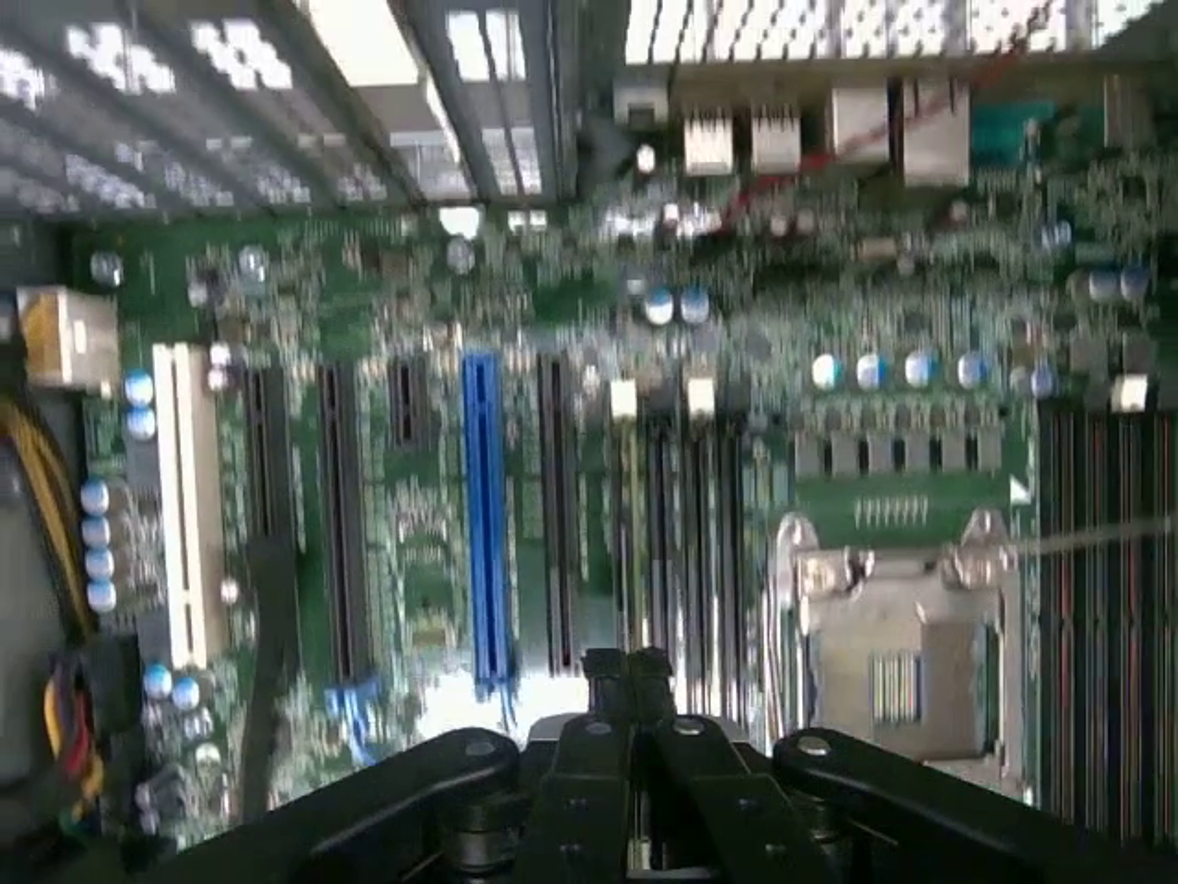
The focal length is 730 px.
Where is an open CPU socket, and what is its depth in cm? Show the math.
Position in the image: (904, 671)
Endpoints: (766, 653), (1022, 653)
Apparent size = 1022 − 766 = 256 px
True size ≈ 7.6 cm
Distance = focal length × true size ÷ apparent size = 730 × 7.6 ÷ 256 = 21.7 cm
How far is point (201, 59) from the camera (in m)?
0.118
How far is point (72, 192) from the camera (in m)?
0.181
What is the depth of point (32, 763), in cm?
19.1
